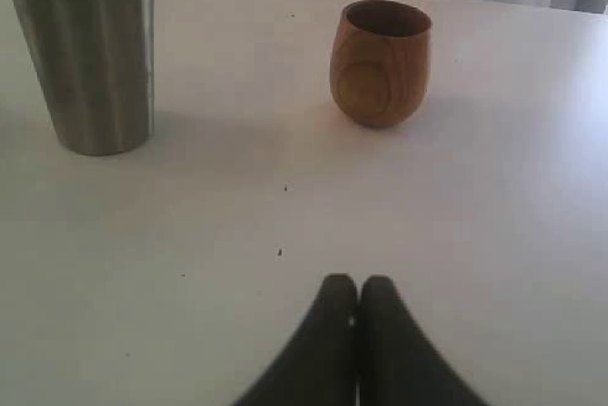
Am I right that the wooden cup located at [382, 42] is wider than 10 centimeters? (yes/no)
No.
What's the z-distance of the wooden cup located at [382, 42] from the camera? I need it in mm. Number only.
408
